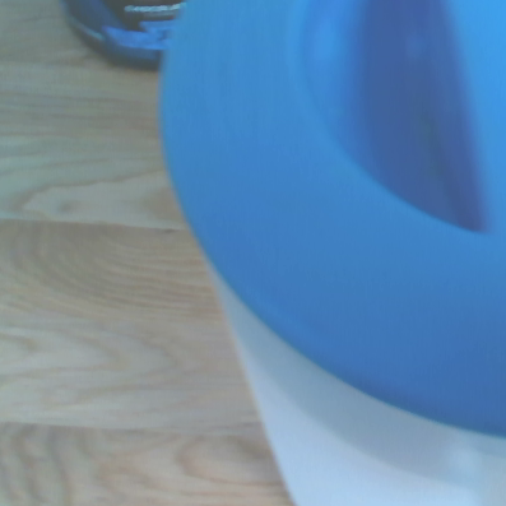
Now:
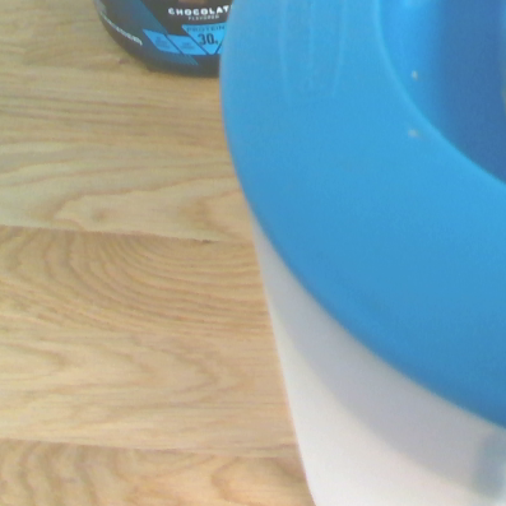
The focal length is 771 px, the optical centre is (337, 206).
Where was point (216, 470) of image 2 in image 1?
[179, 448]
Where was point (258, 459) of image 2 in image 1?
[218, 435]
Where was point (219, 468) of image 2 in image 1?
[182, 444]
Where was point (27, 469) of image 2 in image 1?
[0, 449]
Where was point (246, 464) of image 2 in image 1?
[207, 440]
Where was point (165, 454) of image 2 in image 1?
[130, 432]
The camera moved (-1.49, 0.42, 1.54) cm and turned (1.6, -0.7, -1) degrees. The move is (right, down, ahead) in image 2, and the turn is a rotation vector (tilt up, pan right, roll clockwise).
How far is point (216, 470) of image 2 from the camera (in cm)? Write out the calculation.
In image 1: (179, 448)
Lens distortion: small
Without the rotation = (179, 448) rotated by (-1.6, 0.7, 1) degrees = (183, 468)
Parallax in x = 183 - 216 = -33 px
Pixels from centre = 183 - 337 = -154 px
Depth = (focal length * move right - pixels from centre * move ahead) / parallax = (771 * (-1.49) - (-154) * 1.54) / (-33) = (-1148.79 - (-237.16)) / (-33) = -911.63 / (-33) = 27.6 cm
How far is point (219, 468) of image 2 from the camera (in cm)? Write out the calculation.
In image 1: (182, 444)
Lens distortion: small
Without the rotation = (182, 444) rotated by (-1.6, 0.7, 1) degrees = (186, 464)
Parallax in x = 186 - 219 = -33 px
Pixels from centre = 186 - 337 = -151 px
Depth = (focal length * move right - pixels from centre * move ahead) / parallax = (771 * (-1.49) - (-151) * 1.54) / (-33) = (-1148.79 - (-232.54)) / (-33) = -916.25 / (-33) = 27.8 cm
